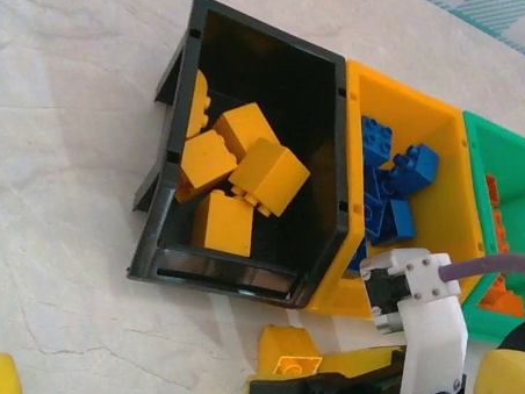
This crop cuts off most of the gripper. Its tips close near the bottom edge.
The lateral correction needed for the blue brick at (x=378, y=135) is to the right.
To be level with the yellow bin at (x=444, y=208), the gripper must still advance 25.6 cm.
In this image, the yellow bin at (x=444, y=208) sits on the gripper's right.
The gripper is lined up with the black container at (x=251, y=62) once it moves 0.6 cm right and 1.8 cm up.
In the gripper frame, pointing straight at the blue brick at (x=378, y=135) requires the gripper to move down.
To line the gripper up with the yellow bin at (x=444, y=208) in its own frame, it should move 16.1 cm right and 9.0 cm down.
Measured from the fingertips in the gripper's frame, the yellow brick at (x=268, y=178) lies 1.7 cm right, 4.5 cm down and 21.1 cm forward.
